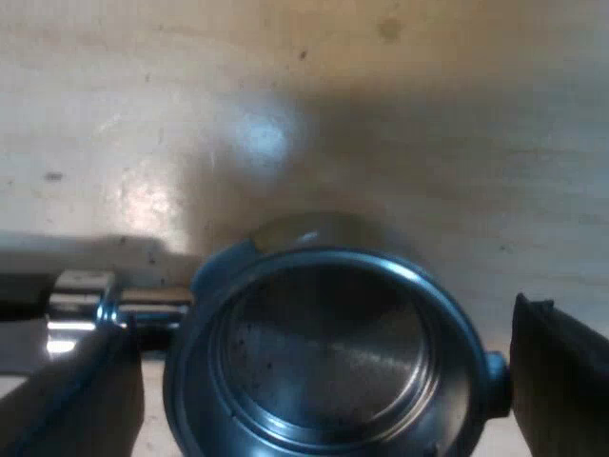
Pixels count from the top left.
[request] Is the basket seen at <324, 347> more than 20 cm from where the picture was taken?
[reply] Nope.
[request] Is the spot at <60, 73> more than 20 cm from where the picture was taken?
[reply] Nope.
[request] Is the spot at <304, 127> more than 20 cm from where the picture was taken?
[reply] Nope.
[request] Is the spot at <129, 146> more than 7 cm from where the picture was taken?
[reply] Yep.
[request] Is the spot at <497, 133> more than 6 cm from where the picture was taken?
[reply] Yep.
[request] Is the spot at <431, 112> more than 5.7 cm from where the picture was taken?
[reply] Yep.
